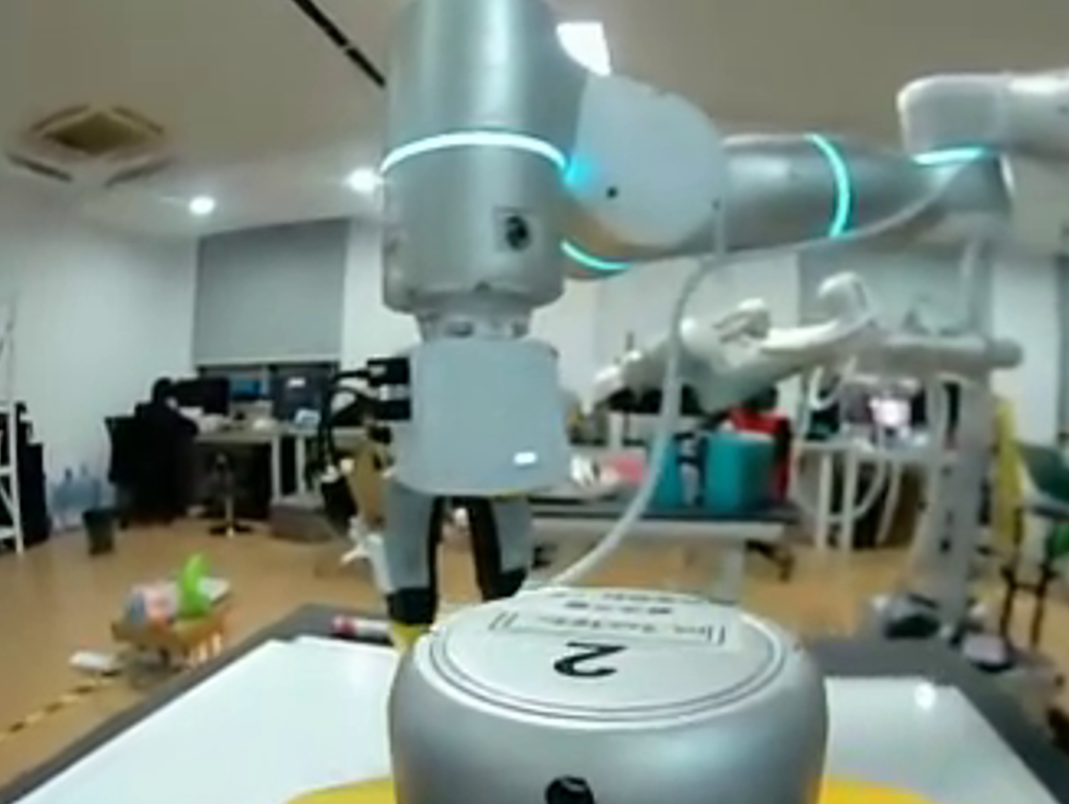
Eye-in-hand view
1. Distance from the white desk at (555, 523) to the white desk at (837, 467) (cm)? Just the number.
364.6
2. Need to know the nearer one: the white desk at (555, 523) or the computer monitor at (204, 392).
white desk
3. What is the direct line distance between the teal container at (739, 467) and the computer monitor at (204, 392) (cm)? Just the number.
498.4
